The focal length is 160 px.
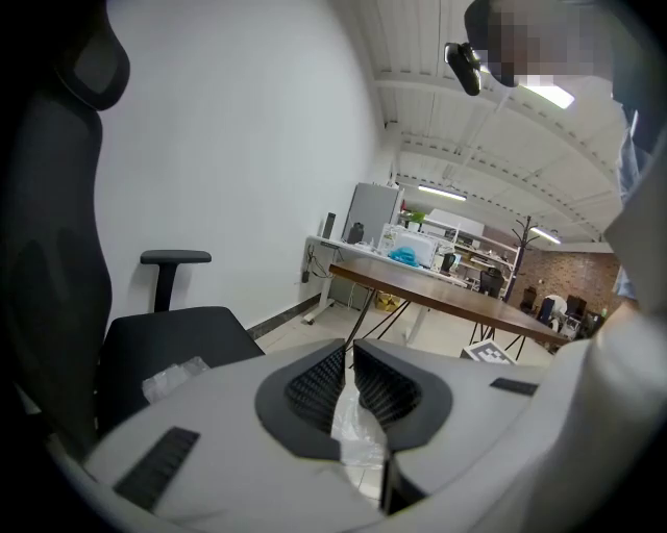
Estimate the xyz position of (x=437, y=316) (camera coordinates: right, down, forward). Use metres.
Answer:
(1.433, 0.881, 2.128)

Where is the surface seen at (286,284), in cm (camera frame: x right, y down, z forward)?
(-42.6, 18.2, 110.4)

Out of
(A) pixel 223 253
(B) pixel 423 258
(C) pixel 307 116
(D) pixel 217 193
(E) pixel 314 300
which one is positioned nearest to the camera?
(D) pixel 217 193

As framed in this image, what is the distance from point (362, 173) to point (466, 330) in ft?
8.681

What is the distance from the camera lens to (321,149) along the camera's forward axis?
3.162 ft

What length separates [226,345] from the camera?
1.277ft

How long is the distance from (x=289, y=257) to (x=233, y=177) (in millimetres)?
626

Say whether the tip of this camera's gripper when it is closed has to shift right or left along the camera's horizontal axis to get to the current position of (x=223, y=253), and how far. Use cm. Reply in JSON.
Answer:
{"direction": "left", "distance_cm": 54.6}

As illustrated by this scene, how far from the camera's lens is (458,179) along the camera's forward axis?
9.176ft

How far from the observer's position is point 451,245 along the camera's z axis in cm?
205.6

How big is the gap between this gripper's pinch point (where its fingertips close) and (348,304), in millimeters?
1710

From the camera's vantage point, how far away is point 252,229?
717 mm

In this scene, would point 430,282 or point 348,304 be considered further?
point 348,304

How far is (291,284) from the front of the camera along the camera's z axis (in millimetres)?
1160

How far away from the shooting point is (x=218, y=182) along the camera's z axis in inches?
18.66

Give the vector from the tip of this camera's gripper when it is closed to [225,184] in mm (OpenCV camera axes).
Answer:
(-484, -357, 395)

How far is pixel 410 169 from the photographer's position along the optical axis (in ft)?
10.633

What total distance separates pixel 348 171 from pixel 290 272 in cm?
111.3

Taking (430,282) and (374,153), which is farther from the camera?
(374,153)

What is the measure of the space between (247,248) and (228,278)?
177 mm

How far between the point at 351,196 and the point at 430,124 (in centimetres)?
175.6

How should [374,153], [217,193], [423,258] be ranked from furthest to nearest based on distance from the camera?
[374,153], [423,258], [217,193]

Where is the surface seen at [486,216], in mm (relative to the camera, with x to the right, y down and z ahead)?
(3725, -1157, 3187)

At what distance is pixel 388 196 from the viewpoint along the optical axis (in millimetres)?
1598

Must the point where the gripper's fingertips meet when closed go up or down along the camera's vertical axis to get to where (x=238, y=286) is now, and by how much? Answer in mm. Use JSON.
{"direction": "down", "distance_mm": 87}

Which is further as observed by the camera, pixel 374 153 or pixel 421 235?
pixel 374 153

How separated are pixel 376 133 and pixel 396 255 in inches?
70.20
